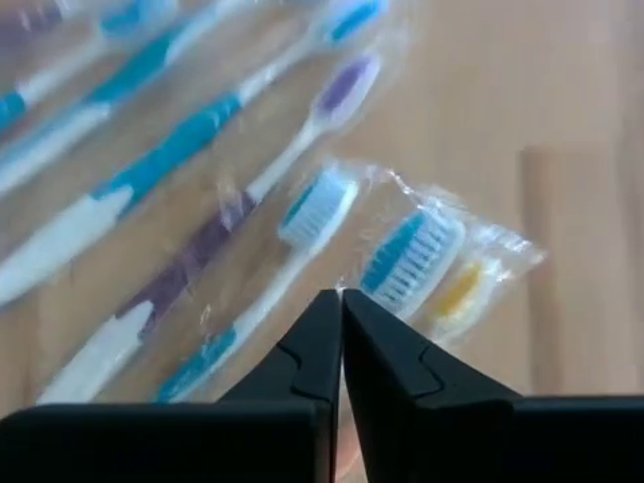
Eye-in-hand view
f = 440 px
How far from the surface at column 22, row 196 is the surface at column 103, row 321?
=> It comes to 51 mm.
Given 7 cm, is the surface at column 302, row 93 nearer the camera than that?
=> no
